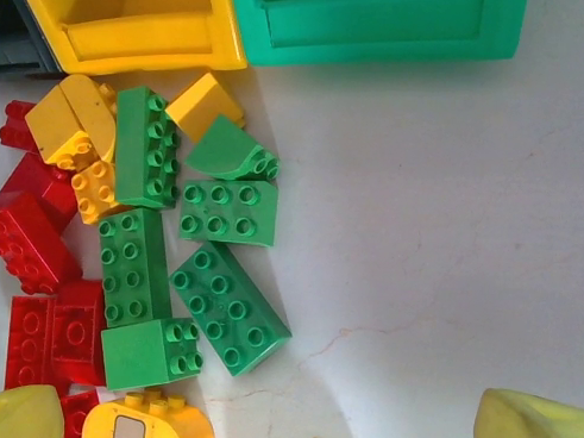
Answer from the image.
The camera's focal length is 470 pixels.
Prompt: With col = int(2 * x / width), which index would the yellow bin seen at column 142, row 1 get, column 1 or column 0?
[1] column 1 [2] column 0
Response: 2

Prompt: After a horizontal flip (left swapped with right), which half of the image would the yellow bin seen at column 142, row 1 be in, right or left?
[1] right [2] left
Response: 1

